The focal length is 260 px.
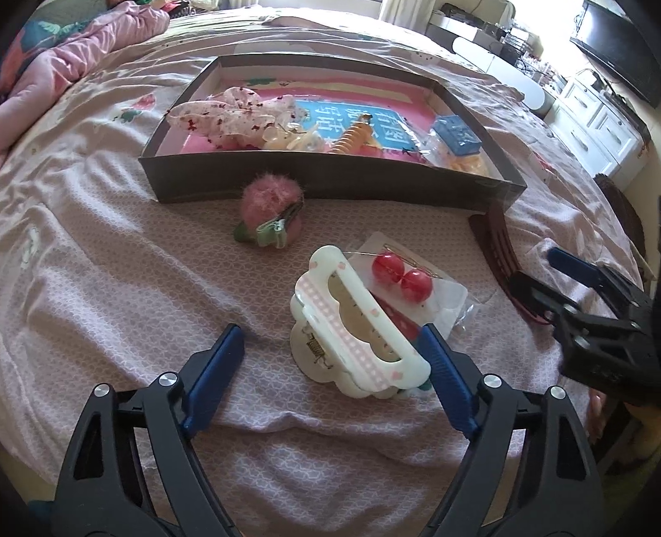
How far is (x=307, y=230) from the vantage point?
5.83 inches

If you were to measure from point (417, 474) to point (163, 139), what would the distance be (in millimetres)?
252

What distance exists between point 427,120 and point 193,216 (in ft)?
0.92

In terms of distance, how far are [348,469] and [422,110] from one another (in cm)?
36.5

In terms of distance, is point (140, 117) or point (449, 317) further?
point (140, 117)

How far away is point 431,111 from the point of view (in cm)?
28.2

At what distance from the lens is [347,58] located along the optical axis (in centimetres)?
33.9

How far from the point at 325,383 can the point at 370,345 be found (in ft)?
0.09

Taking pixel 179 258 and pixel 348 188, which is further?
pixel 348 188

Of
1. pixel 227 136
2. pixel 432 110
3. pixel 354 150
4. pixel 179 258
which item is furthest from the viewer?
pixel 432 110

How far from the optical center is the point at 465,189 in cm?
16.7

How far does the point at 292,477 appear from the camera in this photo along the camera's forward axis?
8.0cm

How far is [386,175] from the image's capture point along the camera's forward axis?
0.493ft

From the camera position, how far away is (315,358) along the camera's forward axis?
0.10 metres

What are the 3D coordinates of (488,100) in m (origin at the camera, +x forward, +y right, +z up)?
(0.394, 0.349, 0.366)

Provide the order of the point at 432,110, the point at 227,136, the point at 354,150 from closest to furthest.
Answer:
the point at 227,136
the point at 354,150
the point at 432,110

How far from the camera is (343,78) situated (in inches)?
10.51

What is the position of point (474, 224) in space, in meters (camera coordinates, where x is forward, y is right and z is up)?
(0.179, 0.114, 0.034)

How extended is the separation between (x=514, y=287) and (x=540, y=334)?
0.04 metres

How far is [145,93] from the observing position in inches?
8.20

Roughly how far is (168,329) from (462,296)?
157 millimetres

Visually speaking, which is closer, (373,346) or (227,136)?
(373,346)

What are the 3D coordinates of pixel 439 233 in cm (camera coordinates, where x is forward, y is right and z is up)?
(16.6, 7.6, 2.4)
